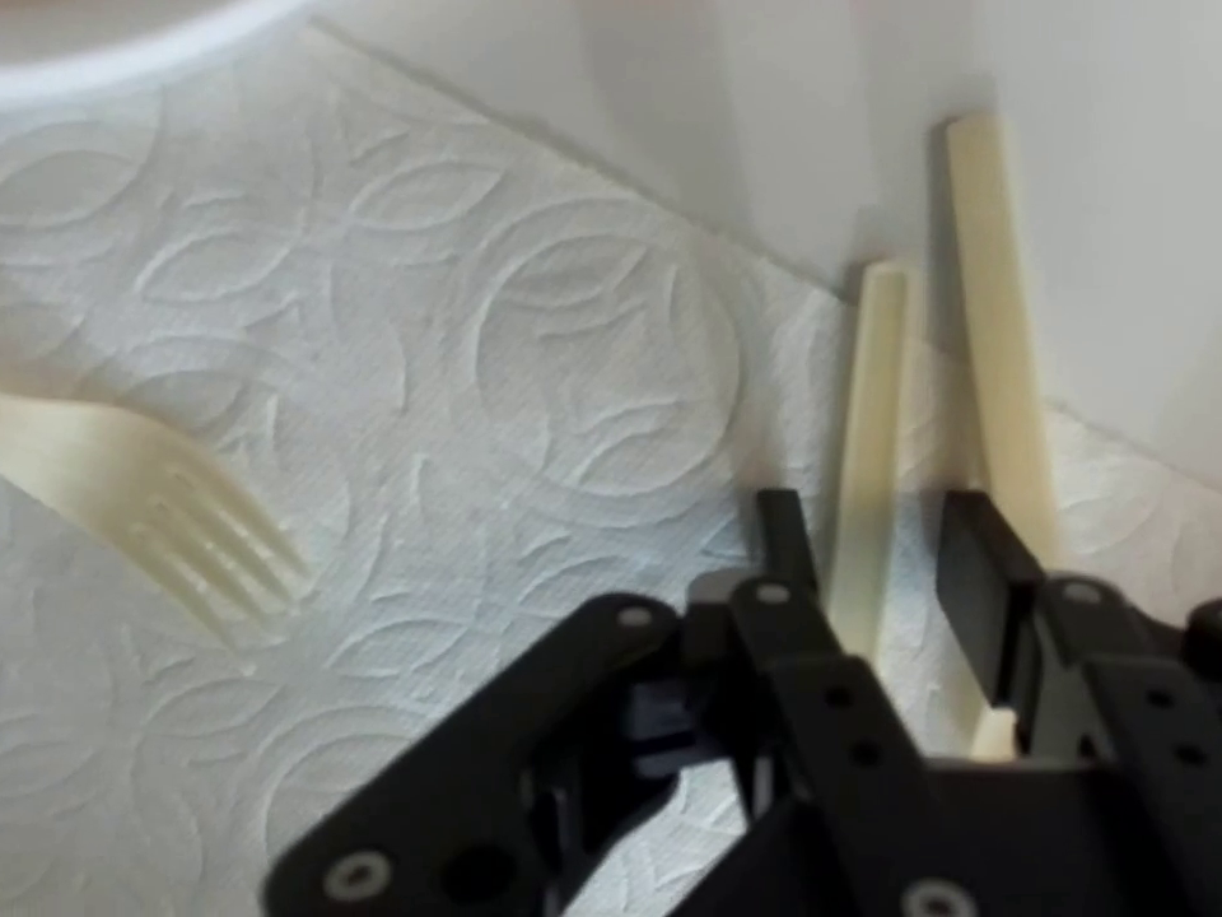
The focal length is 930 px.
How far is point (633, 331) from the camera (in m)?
0.17
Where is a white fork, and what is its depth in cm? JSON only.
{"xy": [131, 482], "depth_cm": 16.3}
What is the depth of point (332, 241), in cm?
15.9
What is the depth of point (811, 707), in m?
0.10
